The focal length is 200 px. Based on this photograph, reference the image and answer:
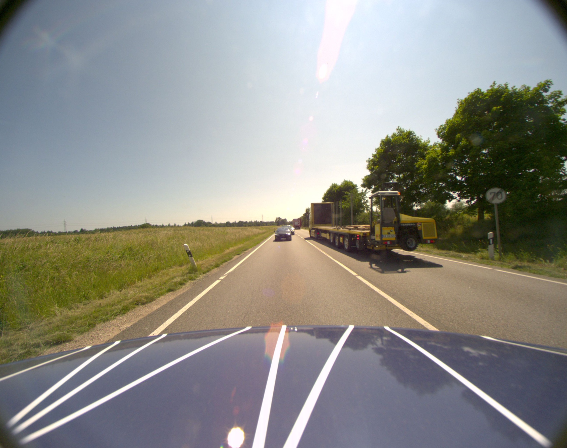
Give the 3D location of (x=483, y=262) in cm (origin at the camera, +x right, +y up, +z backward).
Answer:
(730, -132, -729)

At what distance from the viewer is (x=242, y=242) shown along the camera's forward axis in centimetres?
2022

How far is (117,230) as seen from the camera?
2994 centimetres

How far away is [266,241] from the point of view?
20821 millimetres

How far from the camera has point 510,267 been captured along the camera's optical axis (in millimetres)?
6869

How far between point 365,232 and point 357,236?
45 centimetres

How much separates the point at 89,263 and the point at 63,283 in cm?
134

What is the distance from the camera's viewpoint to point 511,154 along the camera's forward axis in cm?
1090

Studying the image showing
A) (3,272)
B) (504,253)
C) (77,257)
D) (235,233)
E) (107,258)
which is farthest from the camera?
(235,233)

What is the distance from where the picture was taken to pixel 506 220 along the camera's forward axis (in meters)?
10.6

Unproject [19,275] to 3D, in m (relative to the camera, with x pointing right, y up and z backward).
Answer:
(-8.10, -1.52, -6.07)

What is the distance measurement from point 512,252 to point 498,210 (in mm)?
3289

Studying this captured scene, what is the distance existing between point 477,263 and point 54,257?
15.0 meters

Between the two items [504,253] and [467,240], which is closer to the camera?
[504,253]

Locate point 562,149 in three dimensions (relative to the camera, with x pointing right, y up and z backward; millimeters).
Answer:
(14478, 3993, -10386)

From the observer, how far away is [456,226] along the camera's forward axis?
5.75m

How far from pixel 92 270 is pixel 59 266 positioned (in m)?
0.85

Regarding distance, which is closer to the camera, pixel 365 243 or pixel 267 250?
pixel 365 243

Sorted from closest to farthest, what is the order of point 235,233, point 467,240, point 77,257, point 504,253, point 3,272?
point 3,272, point 77,257, point 504,253, point 467,240, point 235,233

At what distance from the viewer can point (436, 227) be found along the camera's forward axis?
224 inches

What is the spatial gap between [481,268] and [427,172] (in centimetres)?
1002

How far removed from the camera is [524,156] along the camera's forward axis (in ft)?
34.2
